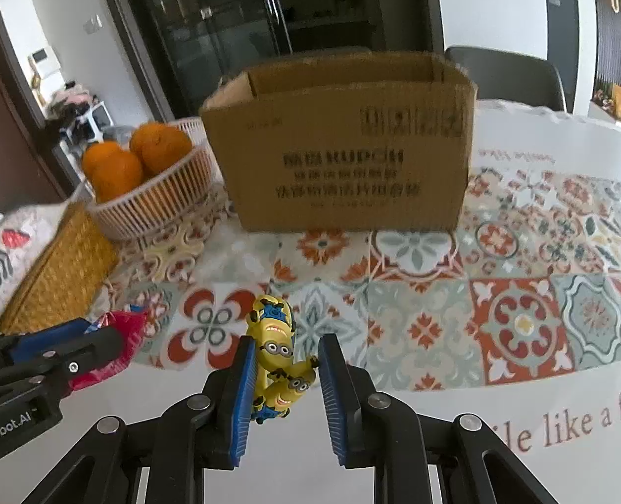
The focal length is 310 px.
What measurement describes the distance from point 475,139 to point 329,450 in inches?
18.60

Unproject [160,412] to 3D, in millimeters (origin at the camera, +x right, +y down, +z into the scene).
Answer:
(-123, 133, 205)

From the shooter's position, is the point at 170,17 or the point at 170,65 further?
the point at 170,65

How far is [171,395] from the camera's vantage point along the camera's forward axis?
0.216 meters

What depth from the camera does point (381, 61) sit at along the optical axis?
0.294m

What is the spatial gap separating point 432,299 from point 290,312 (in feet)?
0.511

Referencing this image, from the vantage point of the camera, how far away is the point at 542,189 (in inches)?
12.37

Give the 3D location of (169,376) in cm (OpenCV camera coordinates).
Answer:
(-12.1, 10.8, 22.8)

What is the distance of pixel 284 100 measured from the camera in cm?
21.4

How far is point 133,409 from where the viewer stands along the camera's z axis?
0.207 meters

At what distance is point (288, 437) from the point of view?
7.23 inches

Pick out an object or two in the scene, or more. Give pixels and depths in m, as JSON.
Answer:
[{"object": "patterned tablecloth", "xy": [505, 301], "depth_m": 0.225}, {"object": "yellow minion toy", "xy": [277, 360], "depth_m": 0.114}]

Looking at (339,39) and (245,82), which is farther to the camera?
(339,39)

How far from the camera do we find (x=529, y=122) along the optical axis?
0.450 meters

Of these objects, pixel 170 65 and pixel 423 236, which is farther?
pixel 170 65

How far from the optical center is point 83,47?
1089 millimetres

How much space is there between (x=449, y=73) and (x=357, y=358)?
0.914 feet

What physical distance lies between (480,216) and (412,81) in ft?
0.566
